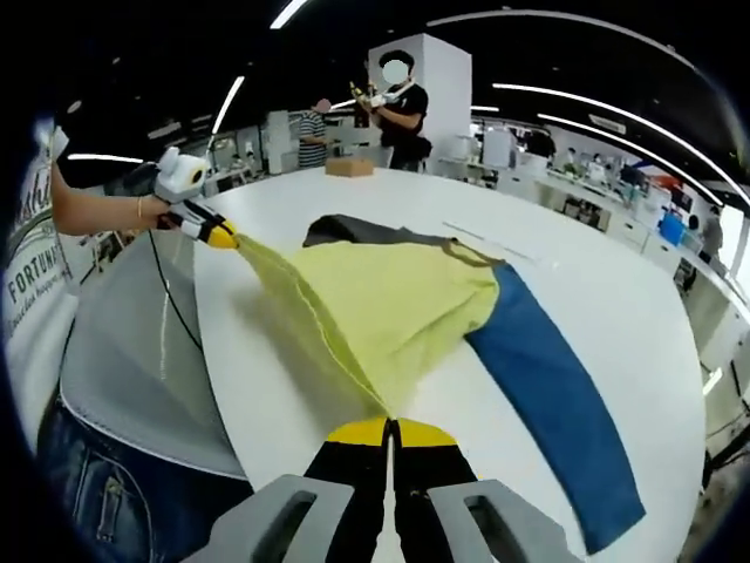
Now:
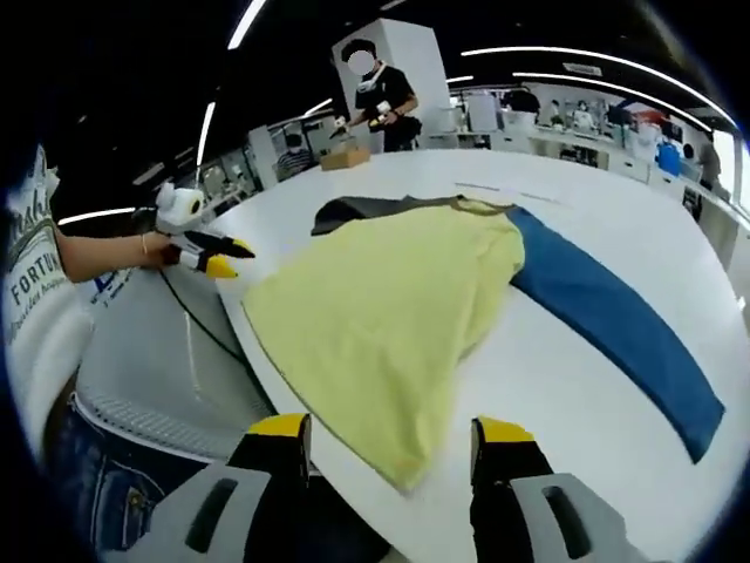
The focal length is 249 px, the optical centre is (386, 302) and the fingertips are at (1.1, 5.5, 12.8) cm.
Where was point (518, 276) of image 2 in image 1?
[476, 332]
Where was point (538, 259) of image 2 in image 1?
[504, 321]
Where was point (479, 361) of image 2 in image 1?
[410, 413]
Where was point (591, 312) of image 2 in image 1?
[531, 386]
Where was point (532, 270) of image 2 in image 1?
[492, 330]
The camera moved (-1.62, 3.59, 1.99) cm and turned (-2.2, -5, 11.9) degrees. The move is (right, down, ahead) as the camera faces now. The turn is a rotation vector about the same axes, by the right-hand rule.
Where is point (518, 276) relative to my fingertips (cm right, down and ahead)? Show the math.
Same point in image 1: (476, 332)
Lens distortion: too large to triangulate
Depth by eye ≈ 25.4 cm
Right of the camera ≈ 15.0 cm
Down from the camera ≈ -3.0 cm
Offset = (right, down, depth) - fingertips = (15.0, -3.0, 25.4) - (1.1, 5.5, 12.8) = (13.9, -8.5, 12.6) cm
Between the fingers? no
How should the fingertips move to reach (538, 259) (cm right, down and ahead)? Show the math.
Same point in image 1: (504, 321)
Lens distortion: too large to triangulate
Depth by eye ≈ 26.6 cm
Right of the camera ≈ 18.9 cm
Down from the camera ≈ -5.3 cm
Offset = (right, down, depth) - fingertips = (18.9, -5.3, 26.6) - (1.1, 5.5, 12.8) = (17.8, -10.8, 13.8) cm
Between the fingers? no
